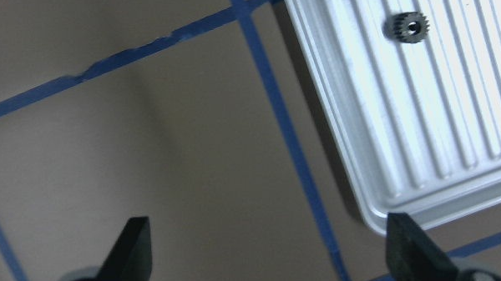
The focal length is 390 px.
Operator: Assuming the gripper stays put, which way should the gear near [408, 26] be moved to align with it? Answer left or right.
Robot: Left
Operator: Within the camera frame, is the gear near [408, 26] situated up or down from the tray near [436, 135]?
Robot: Up
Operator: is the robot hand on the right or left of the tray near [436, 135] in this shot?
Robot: Left
